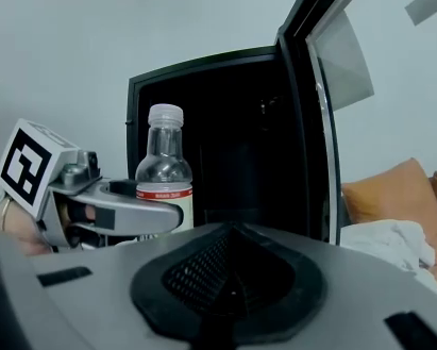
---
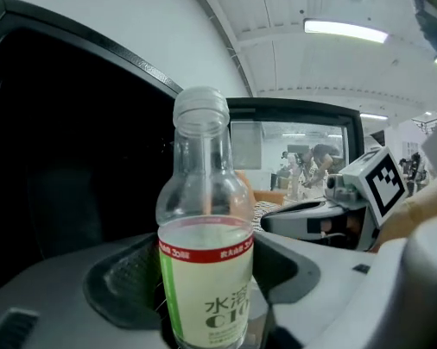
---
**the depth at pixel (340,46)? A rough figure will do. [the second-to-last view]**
0.12m

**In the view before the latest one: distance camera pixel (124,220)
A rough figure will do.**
0.13m

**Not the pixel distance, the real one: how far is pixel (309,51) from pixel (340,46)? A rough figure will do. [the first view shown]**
0.05m

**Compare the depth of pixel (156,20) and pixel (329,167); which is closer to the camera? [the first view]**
Pixel (329,167)

